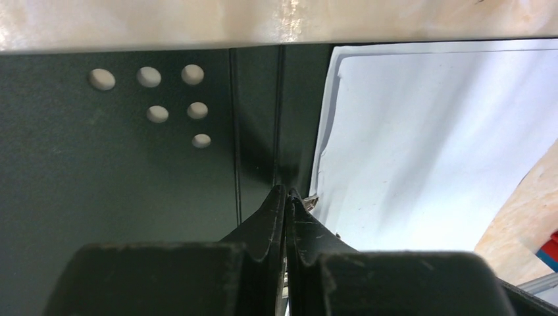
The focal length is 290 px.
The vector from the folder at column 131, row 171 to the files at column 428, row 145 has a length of seventeen centimetres.
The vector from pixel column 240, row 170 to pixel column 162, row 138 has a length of four centimetres.
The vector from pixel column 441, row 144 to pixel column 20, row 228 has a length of twenty-three centimetres.
